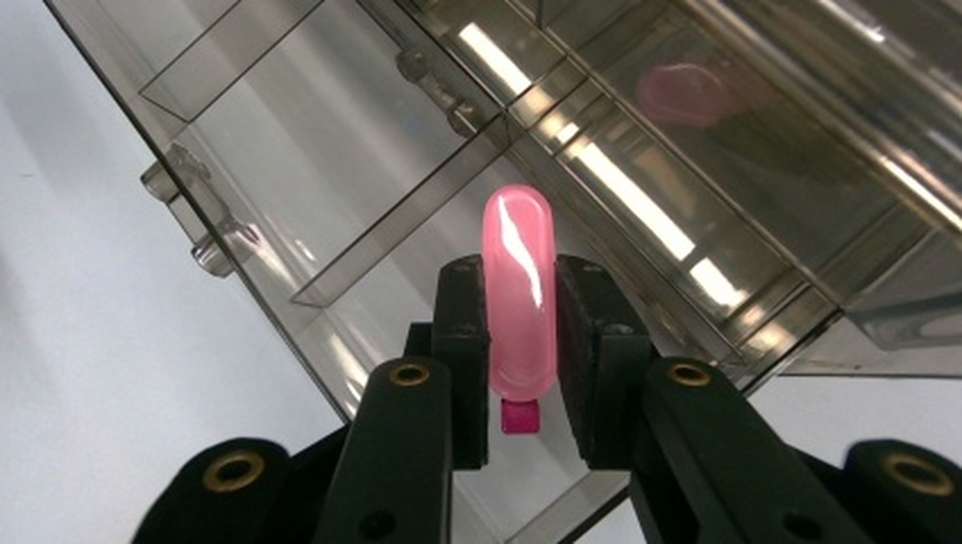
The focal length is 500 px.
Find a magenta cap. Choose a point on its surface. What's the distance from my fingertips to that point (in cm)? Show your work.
Where the fingertips would meet: at (519, 300), depth ≈ 11.2 cm
Magenta cap: at (518, 298), depth ≈ 8.8 cm
Ahead = object depth - fingertip depth = 8.8 - 11.2 = -2.4 cm
Right of the fingertips ≈ -0.2 cm
Down from the fingertips ≈ -0.2 cm
Total distance = √(ahead² + right² + down²) = √((-2.4)² + (-0.2)² + (-0.2)²) = 2.4 cm
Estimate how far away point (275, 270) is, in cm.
16.5
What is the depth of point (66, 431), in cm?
16.1
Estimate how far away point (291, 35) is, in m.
0.18
